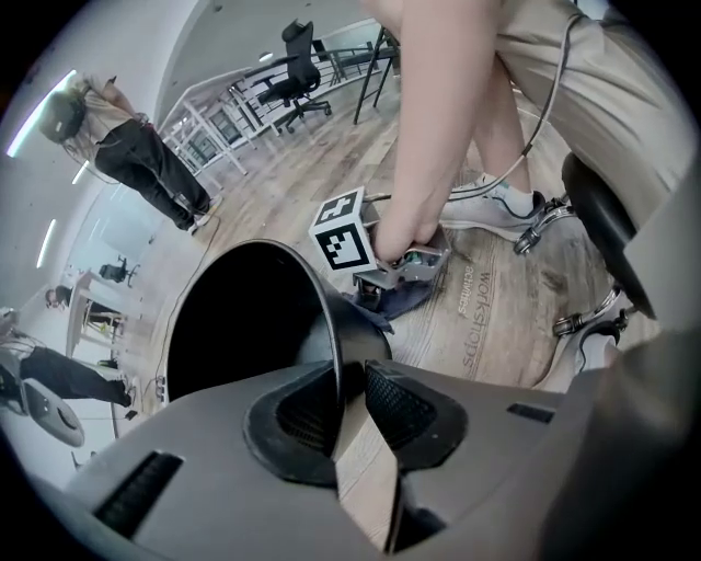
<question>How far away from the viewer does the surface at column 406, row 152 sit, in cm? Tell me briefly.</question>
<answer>14.1 cm, roughly.</answer>
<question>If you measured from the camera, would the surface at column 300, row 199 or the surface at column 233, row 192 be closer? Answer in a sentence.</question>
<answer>The surface at column 300, row 199 is closer.</answer>
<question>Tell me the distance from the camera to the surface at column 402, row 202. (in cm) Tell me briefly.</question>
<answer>16.9 cm.</answer>
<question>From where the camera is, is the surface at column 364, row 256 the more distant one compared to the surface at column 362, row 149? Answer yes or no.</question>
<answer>no</answer>
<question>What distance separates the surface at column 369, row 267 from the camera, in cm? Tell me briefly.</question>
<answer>About 18.9 cm.</answer>
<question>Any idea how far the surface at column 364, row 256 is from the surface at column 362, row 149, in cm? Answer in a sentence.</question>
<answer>The distance is about 72.3 cm.</answer>
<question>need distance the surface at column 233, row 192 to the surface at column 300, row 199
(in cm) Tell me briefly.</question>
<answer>Around 79.8 cm.</answer>
